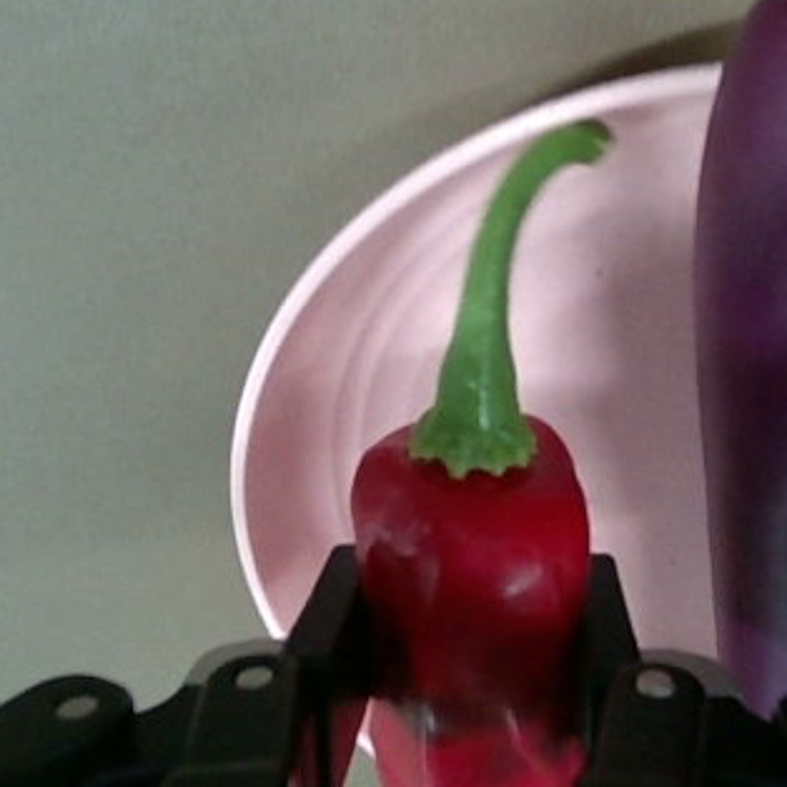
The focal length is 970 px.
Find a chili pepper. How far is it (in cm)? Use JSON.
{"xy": [467, 502], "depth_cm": 12.7}
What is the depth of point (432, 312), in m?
0.176
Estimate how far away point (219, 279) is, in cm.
19.3
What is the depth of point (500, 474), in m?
0.130
